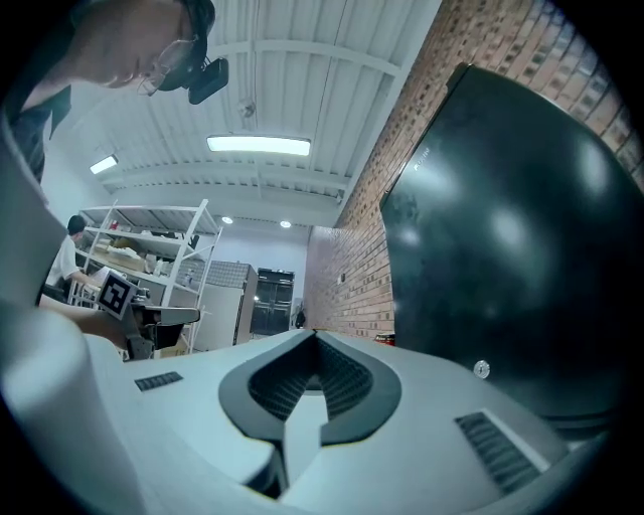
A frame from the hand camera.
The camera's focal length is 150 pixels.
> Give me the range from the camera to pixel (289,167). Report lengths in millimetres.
2096
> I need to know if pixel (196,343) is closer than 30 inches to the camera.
nope
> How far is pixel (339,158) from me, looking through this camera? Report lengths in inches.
75.8
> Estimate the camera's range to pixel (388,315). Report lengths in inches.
35.0
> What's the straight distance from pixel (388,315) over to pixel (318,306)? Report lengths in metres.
2.332
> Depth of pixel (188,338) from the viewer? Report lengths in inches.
55.7
